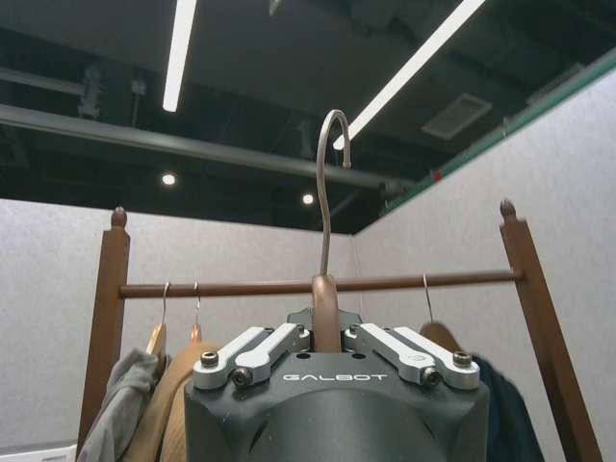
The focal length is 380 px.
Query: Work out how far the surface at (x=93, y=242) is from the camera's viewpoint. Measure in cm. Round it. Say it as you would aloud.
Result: Two hundred two centimetres
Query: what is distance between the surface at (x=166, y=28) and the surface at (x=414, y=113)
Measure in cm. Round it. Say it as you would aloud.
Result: Two hundred fifty-three centimetres
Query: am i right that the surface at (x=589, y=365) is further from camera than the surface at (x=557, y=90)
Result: No
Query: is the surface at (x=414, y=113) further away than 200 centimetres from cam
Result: Yes
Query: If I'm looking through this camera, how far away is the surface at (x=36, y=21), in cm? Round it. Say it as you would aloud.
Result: Two hundred eighty centimetres
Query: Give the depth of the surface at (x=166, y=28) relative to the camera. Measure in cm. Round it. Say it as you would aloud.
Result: Two hundred ninety-one centimetres
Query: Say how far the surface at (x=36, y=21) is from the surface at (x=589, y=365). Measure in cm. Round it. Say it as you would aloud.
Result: Three hundred ninety-two centimetres
